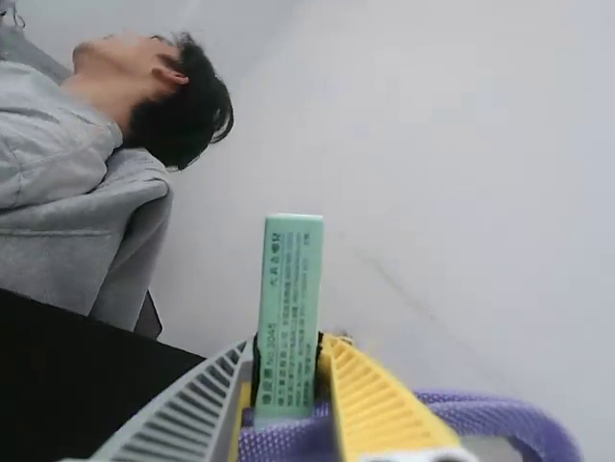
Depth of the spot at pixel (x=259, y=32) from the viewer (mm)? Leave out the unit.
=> 1057
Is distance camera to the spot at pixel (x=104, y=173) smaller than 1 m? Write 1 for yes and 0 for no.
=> 1
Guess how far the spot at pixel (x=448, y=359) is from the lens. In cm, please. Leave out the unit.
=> 67.1
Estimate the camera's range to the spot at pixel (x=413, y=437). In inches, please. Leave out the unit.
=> 3.1
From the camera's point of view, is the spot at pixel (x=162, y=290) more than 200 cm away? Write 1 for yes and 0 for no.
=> 0
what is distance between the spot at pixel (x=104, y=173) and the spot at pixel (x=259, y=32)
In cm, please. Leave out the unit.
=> 67.9
